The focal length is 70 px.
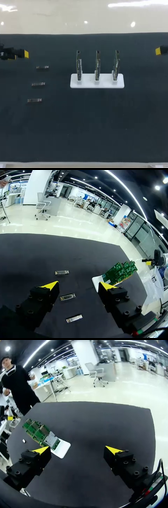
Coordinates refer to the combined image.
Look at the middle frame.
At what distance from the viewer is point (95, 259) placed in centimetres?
44.9

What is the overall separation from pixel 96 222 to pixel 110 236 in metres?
1.287

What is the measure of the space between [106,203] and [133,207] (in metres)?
2.356

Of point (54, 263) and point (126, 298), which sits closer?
point (126, 298)

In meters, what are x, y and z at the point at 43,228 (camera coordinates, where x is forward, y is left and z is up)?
(1.685, 1.068, 0.698)

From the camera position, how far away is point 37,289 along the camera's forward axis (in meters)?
0.072

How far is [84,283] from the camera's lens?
1.000ft

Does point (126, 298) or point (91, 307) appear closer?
point (126, 298)

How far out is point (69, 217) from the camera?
115.70 inches

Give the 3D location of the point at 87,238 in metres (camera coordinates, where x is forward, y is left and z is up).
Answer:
(2.255, -0.104, 0.494)

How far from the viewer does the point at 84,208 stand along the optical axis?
5025mm

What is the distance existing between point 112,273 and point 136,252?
16.186 feet

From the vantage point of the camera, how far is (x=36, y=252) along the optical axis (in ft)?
0.955

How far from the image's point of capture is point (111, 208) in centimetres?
522.0

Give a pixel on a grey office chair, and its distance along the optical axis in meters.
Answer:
(42, 203), 1.587 meters

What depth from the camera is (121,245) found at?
3214mm

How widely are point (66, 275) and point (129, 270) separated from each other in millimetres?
281

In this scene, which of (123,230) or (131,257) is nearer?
(131,257)
